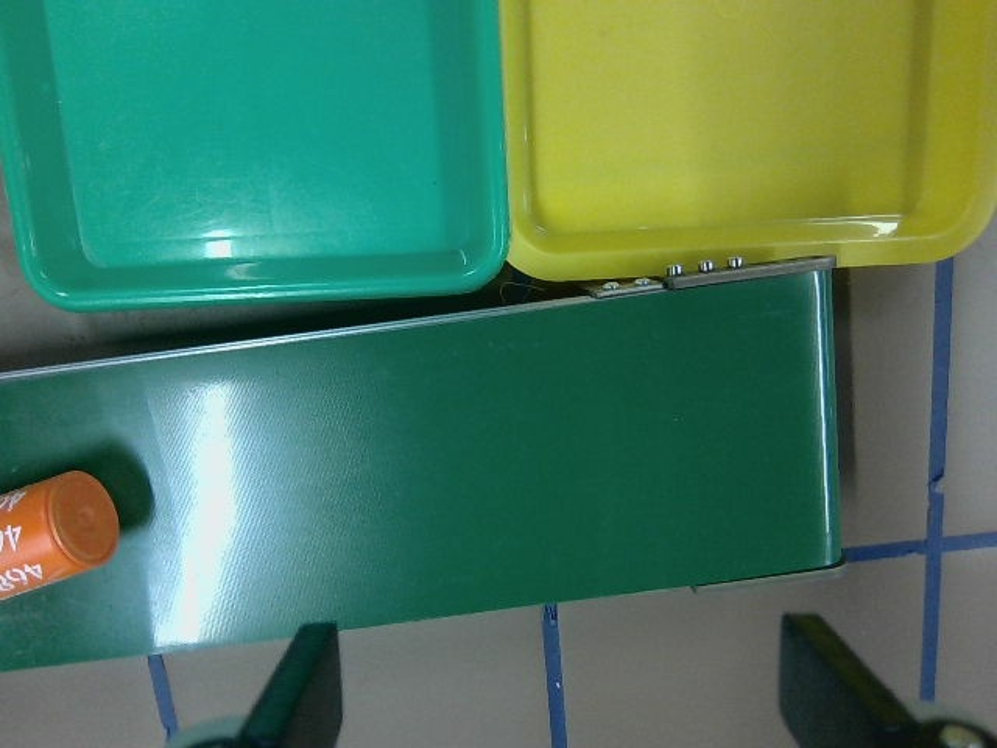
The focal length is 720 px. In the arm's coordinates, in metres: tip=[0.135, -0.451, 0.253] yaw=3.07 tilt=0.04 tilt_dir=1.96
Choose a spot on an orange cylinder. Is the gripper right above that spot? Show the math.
Orange cylinder: at (59, 521)
Going straight down, the gripper lands at: (519, 435)
Offset right in the picture ≈ -0.211 m
Offset up in the picture ≈ -0.028 m
Picture right, in the arm's axes = (cos(yaw), sin(yaw)) = (cos(3.07), sin(3.07)) = (-0.997, 0.072)
Picture up, in the arm's axes = (-sin(yaw), cos(yaw)) = (-0.072, -0.997)
Move = offset right * picture right + offset up * picture up = -0.211 * (-0.997, 0.072) + (-0.028) * (-0.072, -0.997) = (0.212, 0.013) m
Target = tip + move = (0.135, -0.451) + (0.212, 0.013) = (0.347, -0.438) m
Distance to move = sqrt(0.212^2 + 0.013^2) = 0.212 m
Lined up (within 0.02 m)? 0.212 >= 0.02, so no
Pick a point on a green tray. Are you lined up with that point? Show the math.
Green tray: at (206, 151)
Going straight down, the gripper lands at: (519, 435)
Offset right in the picture ≈ -0.160 m
Offset up in the picture ≈ 0.145 m
Picture right, in the arm's axes = (cos(yaw), sin(yaw)) = (cos(3.07), sin(3.07)) = (-0.997, 0.072)
Picture up, in the arm's axes = (-sin(yaw), cos(yaw)) = (-0.072, -0.997)
Move = offset right * picture right + offset up * picture up = -0.160 * (-0.997, 0.072) + 0.145 * (-0.072, -0.997) = (0.149, -0.156) m
Target = tip + move = (0.135, -0.451) + (0.149, -0.156) = (0.284, -0.607) m
Distance to move = sqrt(0.149^2 + (-0.156)^2) = 0.216 m
Lined up (within 0.02 m)? 0.216 >= 0.02, so no
